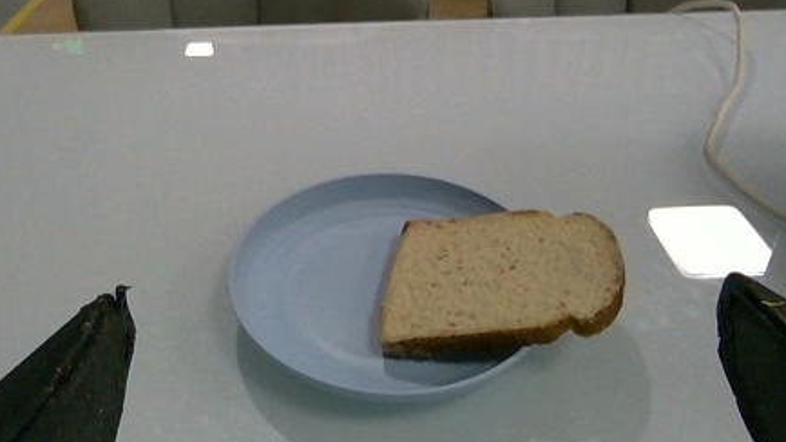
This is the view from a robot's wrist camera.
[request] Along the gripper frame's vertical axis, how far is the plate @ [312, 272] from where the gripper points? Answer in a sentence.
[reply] Move 25 centimetres down.
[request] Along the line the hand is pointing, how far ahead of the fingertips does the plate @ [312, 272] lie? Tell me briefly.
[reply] About 29 centimetres, forward only.
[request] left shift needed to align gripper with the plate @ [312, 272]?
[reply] Yes
